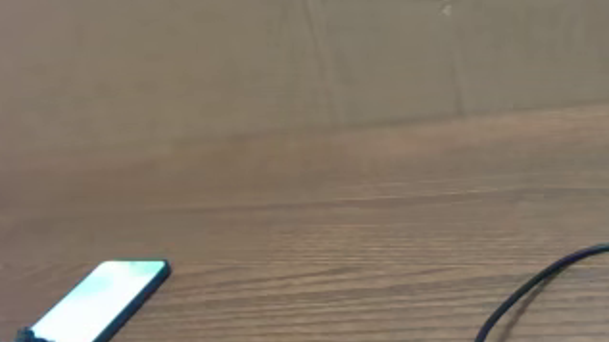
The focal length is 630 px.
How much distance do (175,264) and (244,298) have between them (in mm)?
99

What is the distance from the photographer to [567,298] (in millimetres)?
361

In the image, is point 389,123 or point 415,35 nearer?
point 415,35

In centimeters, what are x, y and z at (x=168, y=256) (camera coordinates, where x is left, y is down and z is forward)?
(11.5, 7.3, 56.0)

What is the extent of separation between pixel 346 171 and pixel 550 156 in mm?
191

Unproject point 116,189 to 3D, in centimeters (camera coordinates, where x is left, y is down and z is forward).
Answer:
(20.8, 2.0, 73.5)

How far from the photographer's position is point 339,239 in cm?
50.0

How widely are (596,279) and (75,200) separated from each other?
1.880ft

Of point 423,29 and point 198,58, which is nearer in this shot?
point 423,29

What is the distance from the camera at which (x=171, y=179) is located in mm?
711

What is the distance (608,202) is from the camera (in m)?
0.429

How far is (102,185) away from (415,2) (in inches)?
16.45

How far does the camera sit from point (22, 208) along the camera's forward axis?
76.5 cm

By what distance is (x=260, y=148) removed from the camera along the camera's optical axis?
716 millimetres

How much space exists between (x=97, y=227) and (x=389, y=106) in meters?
0.323

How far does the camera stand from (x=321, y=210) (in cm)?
54.7

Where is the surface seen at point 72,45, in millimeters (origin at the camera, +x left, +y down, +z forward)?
(287, -159, 815)

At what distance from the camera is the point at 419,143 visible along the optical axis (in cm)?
60.9

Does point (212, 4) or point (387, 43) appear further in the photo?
point (212, 4)

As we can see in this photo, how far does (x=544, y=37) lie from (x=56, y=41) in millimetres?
598

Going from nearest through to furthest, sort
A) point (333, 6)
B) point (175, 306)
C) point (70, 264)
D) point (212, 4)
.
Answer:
point (175, 306), point (70, 264), point (333, 6), point (212, 4)

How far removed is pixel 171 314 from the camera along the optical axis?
1.574 ft

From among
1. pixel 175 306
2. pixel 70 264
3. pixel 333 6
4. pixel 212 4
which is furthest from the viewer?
pixel 212 4
